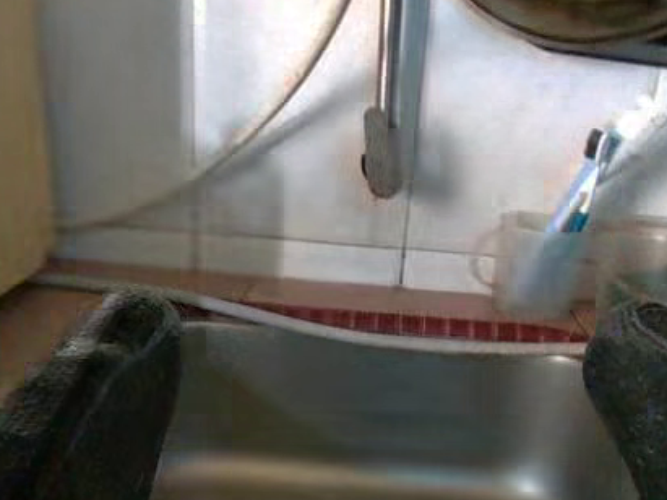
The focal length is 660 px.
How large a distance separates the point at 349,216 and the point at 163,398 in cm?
48.6

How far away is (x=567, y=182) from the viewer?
21.80 inches

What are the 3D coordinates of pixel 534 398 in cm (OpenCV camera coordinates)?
(15.7, 11.6, 50.3)

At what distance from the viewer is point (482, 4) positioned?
1.634 feet

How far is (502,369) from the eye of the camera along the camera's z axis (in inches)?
19.81

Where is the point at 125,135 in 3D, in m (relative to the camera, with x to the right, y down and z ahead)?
(-0.177, -0.097, 0.565)

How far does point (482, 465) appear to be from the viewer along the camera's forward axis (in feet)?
1.746

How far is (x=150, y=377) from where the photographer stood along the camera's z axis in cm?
8.7

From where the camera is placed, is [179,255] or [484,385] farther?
[179,255]

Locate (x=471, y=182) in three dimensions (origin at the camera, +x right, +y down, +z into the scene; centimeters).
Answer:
(11.8, -5.7, 56.0)

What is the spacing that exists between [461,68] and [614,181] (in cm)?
16.1

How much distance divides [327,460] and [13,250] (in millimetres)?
294

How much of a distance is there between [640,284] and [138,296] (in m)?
0.445

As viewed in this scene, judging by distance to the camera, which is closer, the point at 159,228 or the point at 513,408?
the point at 513,408

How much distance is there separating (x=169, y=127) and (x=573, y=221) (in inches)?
13.31

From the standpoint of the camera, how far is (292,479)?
1.752 ft

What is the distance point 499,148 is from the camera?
0.550m

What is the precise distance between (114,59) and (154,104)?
4.8 cm

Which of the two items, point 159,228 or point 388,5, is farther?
point 159,228

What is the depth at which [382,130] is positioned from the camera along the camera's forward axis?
48.3cm

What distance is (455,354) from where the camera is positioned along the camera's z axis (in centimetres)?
50.3
